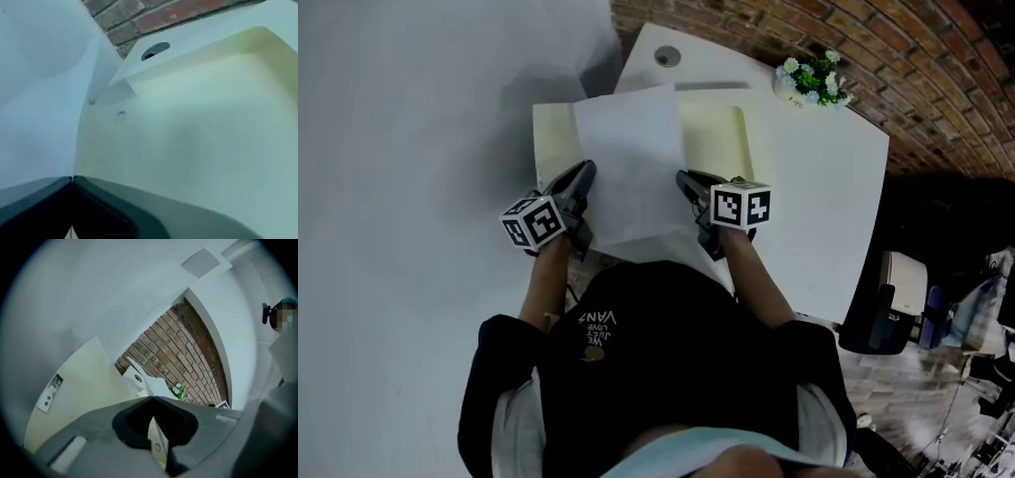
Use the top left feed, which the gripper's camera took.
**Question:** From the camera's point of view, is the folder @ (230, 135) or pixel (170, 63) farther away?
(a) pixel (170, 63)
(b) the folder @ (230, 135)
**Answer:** (a) pixel (170, 63)

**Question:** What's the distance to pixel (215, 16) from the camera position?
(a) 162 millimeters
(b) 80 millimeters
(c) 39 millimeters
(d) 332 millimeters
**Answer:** (d) 332 millimeters

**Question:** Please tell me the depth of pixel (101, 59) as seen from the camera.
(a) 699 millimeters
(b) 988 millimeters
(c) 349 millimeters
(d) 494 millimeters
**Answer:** (d) 494 millimeters

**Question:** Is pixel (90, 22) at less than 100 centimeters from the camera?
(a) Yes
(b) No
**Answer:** (a) Yes

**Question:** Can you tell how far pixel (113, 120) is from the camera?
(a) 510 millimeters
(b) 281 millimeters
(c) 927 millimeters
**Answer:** (b) 281 millimeters

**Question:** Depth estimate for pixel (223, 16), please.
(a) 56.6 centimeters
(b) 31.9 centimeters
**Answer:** (b) 31.9 centimeters

